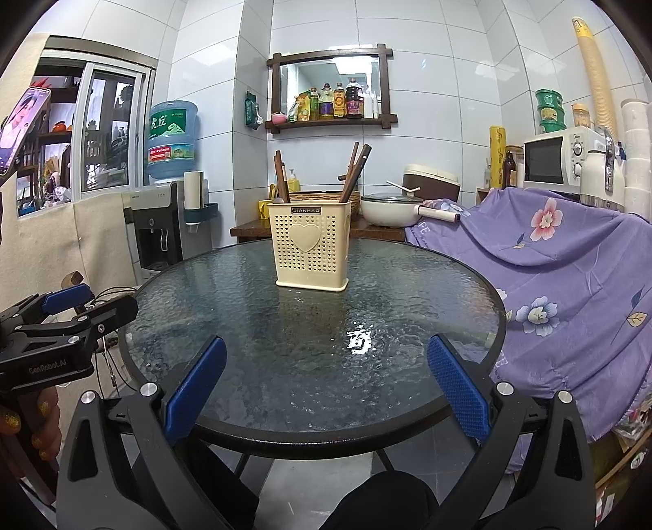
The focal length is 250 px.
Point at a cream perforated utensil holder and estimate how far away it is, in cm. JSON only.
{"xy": [309, 230], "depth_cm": 42.2}
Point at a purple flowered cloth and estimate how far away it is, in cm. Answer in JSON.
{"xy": [505, 238], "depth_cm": 75.1}
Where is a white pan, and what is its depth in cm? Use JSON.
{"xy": [390, 210], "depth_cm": 97.1}
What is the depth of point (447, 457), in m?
0.606
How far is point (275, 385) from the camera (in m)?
0.230
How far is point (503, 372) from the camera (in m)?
0.501
